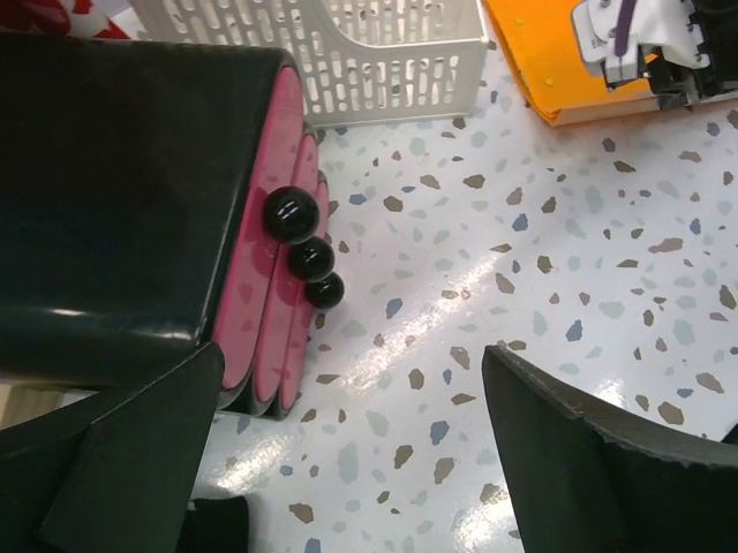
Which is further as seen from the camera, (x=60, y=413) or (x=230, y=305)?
(x=230, y=305)

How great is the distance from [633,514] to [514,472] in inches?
2.14

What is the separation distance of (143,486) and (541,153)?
413 mm

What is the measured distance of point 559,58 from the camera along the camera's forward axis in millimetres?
447

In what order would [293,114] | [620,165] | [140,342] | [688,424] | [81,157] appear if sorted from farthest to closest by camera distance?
[620,165], [688,424], [293,114], [81,157], [140,342]

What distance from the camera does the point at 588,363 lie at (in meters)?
0.35

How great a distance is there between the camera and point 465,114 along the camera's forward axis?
428 millimetres

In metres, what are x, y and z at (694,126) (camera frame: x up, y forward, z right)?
(0.145, 0.419, 0.300)

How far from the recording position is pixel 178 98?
0.23 metres

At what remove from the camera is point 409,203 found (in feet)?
1.33

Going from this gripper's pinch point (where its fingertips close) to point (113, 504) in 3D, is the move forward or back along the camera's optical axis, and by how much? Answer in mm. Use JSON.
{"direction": "back", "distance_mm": 63}

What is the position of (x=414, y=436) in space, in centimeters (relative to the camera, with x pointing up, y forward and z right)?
(-11.7, 33.6, 2.9)

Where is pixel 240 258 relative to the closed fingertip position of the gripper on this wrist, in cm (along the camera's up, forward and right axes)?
(3.4, 5.6, -5.4)

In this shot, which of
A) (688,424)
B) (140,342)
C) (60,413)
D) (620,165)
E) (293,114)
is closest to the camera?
(60,413)

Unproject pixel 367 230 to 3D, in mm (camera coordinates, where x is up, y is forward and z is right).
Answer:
(43, 397, -8)

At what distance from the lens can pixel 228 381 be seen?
20.5 centimetres

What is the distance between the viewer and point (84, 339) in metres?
0.19

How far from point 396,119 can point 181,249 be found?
11.22 inches

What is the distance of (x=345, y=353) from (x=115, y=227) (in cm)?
20.1

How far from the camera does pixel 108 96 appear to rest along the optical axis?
0.23m

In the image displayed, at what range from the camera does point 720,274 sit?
0.37m

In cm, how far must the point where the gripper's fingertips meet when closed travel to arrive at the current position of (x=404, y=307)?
22.5

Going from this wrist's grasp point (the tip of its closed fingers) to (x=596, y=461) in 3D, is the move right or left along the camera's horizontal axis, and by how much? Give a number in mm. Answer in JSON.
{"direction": "right", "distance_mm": 45}

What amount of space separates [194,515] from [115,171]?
0.22 meters

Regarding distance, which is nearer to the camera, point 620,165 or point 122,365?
point 122,365

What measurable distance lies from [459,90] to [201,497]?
0.39 metres
